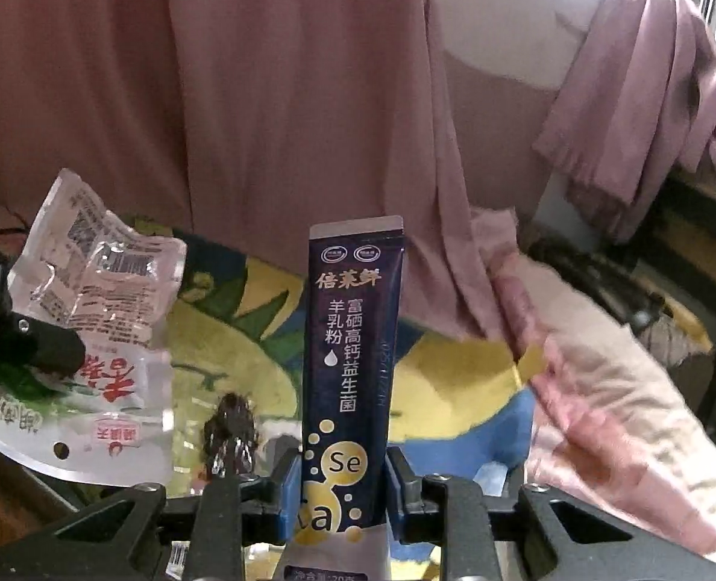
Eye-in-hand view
How far back from the lens is the spot at x=185, y=313?
1) 31.0 centimeters
2) 17.4 centimeters
3) 55.4 centimeters
-> 1
Do you think the spot at x=382, y=151 or the spot at x=541, y=89 is closer to the camera?
1) the spot at x=382, y=151
2) the spot at x=541, y=89
-> 1
camera to the spot at x=20, y=500 longer than camera to the spot at x=618, y=189?
1) No
2) Yes
-> 1
How far is the spot at x=460, y=191 from where the picture was taken?
1) 46.5 centimeters
2) 84.5 centimeters
3) 279.1 centimeters
4) 153.5 centimeters
-> 1
Please determine how far apart the spot at x=210, y=110 and the spot at x=185, y=313 are.
1) 6.7 centimeters
2) 12.4 centimeters
3) 22.9 centimeters
4) 42.3 centimeters
-> 3
From the camera, how far is the spot at x=210, y=110?
1) 120.6 centimeters
2) 84.6 centimeters
3) 41.6 centimeters
4) 59.3 centimeters
-> 3
Distance, the spot at x=460, y=191 to the spot at x=618, y=189?
1) 2.9 centimeters
2) 13.7 centimeters
3) 6.3 centimeters
4) 29.5 centimeters
-> 4
